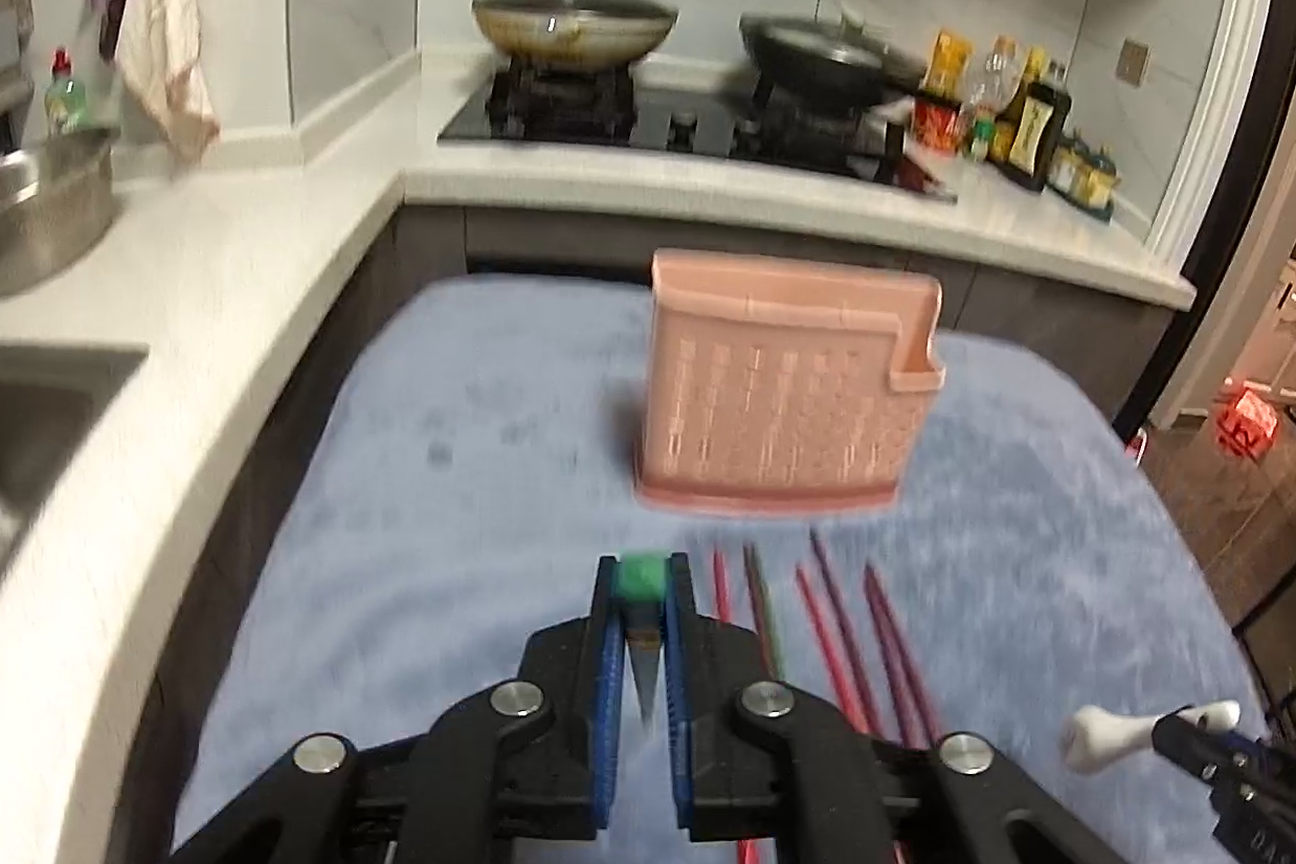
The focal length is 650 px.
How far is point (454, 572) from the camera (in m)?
0.354
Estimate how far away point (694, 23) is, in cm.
110.6
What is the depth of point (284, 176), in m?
0.664
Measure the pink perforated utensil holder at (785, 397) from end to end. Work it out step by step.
True span ≈ 16.2 cm
Edges: (787, 511), (802, 261)
Span in the image = √((802 - 787)² + (511 - 261)²) = 250 px
